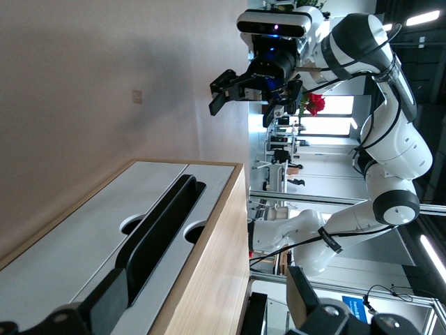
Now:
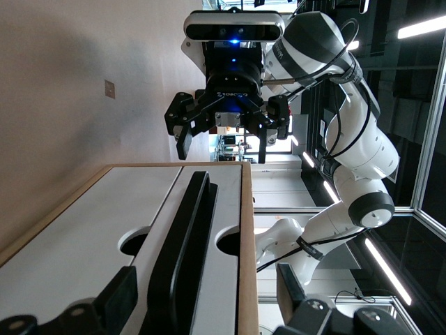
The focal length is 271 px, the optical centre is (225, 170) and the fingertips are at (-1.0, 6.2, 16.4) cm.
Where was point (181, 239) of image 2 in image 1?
[148, 228]
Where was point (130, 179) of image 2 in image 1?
[146, 172]
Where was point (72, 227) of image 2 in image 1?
[95, 210]
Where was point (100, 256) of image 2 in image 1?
[106, 233]
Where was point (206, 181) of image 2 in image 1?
[190, 182]
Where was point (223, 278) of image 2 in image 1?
[177, 258]
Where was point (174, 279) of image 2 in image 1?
[133, 255]
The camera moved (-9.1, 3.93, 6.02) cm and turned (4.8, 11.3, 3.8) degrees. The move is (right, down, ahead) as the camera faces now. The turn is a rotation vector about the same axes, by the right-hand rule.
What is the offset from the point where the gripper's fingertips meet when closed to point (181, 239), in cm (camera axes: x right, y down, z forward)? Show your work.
Same point in image 1: (148, 228)
Lens distortion: small
Without the rotation = (148, 228) rotated by (-4.8, -11.3, -3.8) degrees = (89, 266)
Disparity in x = 89 - 181 = -92 px
Pixels from centre = 89 - 225 = -136 px
Depth = (focal length · move right - pixels from centre · move ahead) / disparity = (271 · (-9.1) - (-136) · 6.02) / (-92) = (-2466.1 - (-818.72)) / (-92) = -1647.38 / (-92) = 17.9 cm
Right of the camera = (x - centre x) · depth / focal length = (181 - 225) · 17.9 / 271 = -2.9 cm
Down from the camera = (y - centre y) · depth / focal length = (239 - 170) · 17.9 / 271 = 4.6 cm
Offset = (right, down, depth) - fingertips = (-2.9, 4.6, 17.9) - (-1.0, 6.2, 16.4) = (-1.9, -1.6, 1.5) cm
Between the fingers? no
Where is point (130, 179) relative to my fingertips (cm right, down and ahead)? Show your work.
Same point in image 1: (146, 172)
Lens distortion: small
Without the rotation = (146, 172) rotated by (-4.8, -11.3, -3.8) degrees = (84, 204)
Disparity in x = 84 - 130 = -46 px
Pixels from centre = 84 - 225 = -141 px
Depth = (focal length · move right - pixels from centre · move ahead) / disparity = (271 · (-9.1) - (-141) · 6.02) / (-46) = (-2466.1 - (-848.82)) / (-46) = -1617.28 / (-46) = 35.2 cm
Right of the camera = (x - centre x) · depth / focal length = (130 - 225) · 35.2 / 271 = -12.3 cm
Down from the camera = (y - centre y) · depth / focal length = (179 - 170) · 35.2 / 271 = 1.2 cm
Offset = (right, down, depth) - fingertips = (-12.3, 1.2, 35.2) - (-1.0, 6.2, 16.4) = (-11.3, -5.0, 18.8) cm
Between the fingers? no
